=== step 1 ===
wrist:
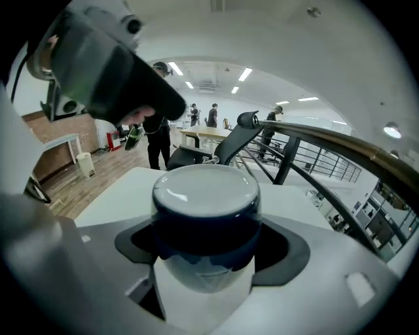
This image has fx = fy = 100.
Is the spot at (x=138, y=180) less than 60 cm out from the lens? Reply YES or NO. YES
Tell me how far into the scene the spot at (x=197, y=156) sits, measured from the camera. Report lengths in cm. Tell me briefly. I'd say 70.1 cm.
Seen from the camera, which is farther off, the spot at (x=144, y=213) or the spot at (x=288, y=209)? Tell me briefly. Farther: the spot at (x=288, y=209)
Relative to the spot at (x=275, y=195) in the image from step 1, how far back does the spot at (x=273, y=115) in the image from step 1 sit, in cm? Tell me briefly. Close to 196.4 cm.
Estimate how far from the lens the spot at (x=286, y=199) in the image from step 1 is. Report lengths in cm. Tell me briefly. Roughly 23.5 cm from the viewpoint.
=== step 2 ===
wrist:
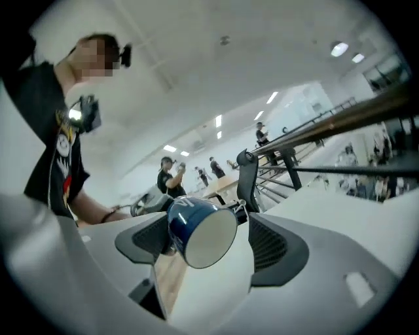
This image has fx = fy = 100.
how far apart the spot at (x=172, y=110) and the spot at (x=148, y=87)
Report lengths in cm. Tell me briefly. It's about 86.3 cm.
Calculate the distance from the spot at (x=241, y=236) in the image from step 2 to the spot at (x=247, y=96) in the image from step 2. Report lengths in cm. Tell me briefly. I get 277.3 cm.
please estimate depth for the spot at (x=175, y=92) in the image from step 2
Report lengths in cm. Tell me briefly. The depth is 211.3 cm.
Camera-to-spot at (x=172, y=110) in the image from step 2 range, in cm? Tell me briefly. I'd estimate 220.3 cm.
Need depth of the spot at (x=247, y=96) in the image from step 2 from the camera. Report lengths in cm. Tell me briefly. Roughly 206.3 cm from the viewpoint.
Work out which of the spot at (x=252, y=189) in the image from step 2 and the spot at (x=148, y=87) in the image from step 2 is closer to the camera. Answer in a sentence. The spot at (x=252, y=189) in the image from step 2 is nearer the lens.
